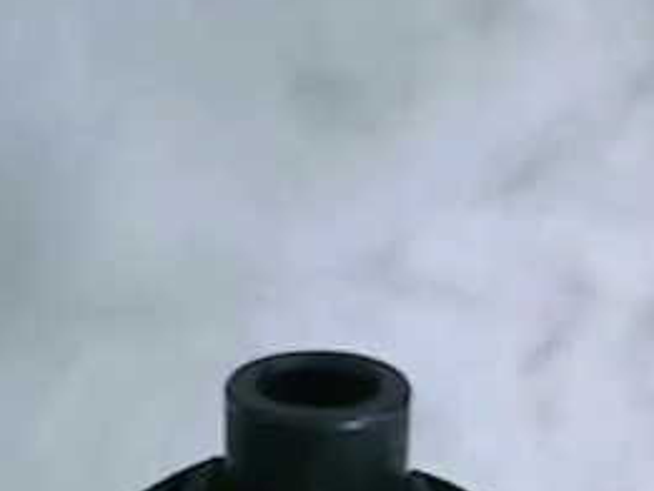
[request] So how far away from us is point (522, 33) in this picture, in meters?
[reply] 0.171 m.
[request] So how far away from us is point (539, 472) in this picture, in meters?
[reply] 0.182 m.
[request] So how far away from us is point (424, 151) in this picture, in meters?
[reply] 0.173 m.
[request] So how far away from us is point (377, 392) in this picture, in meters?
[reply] 0.127 m.
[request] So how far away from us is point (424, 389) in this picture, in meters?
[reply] 0.179 m.
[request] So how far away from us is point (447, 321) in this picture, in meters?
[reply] 0.178 m.
